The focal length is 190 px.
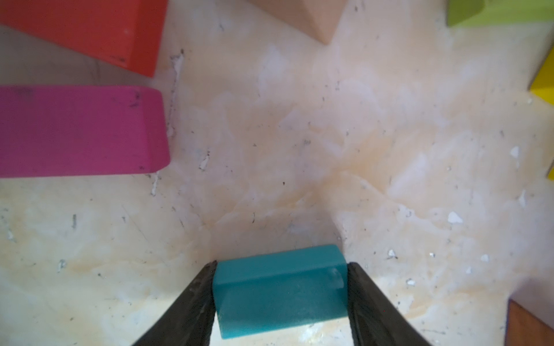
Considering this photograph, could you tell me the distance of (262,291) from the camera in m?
0.086

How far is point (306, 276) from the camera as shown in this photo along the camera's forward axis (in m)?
0.086

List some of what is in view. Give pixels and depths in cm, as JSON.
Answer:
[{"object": "small teal block", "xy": [280, 288], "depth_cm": 8.6}, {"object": "orange-red block", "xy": [89, 27], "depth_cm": 5.9}, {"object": "magenta block", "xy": [78, 132], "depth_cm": 6.5}]

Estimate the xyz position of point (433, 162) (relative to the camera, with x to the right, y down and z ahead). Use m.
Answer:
(0.078, -0.002, 0.098)

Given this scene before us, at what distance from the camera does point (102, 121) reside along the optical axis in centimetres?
6.5

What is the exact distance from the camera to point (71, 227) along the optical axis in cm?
8.6

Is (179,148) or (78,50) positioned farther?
(179,148)

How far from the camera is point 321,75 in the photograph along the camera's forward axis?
8.3cm

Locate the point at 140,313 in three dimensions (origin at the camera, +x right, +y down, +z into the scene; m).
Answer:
(-0.071, 0.070, 0.099)

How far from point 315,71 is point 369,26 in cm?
2.8

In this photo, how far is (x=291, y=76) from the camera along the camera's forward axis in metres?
0.082

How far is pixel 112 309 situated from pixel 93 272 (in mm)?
21

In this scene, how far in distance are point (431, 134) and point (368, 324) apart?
0.084 metres

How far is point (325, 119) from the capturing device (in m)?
0.087

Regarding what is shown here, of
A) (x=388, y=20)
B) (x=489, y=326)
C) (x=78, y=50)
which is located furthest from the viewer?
(x=489, y=326)

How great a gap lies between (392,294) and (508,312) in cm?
8.6

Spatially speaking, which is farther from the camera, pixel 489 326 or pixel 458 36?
pixel 489 326

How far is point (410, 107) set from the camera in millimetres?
90
